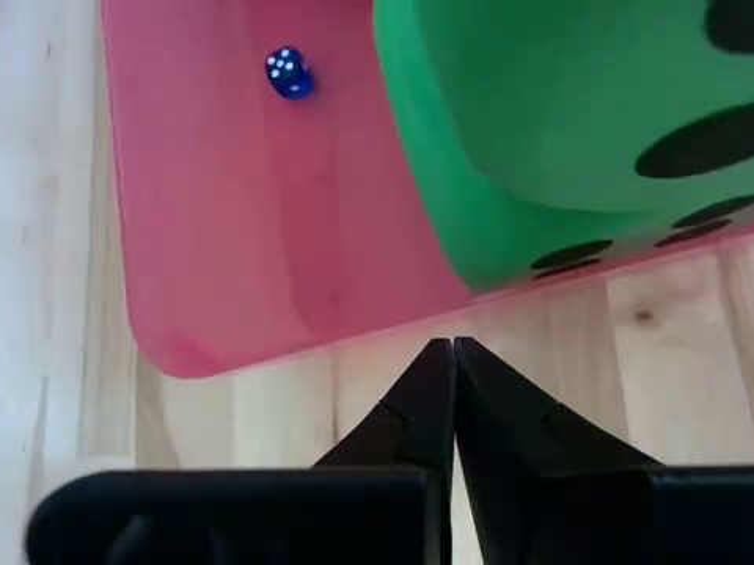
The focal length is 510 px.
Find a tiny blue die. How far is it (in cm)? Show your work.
Location: (288, 71)
Opposite edges: (270, 84), (306, 66)
Apparent size = sqrt((306 - 270)^2 + (84 - 66)^2) = 40 px
Real size: about 1.5 cm
Depth = focal length * real size / apparent size = 510 * 1.5 / 40 = 19.1 cm
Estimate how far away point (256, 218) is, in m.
0.19
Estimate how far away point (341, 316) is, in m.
0.18
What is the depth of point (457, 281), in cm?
17.2
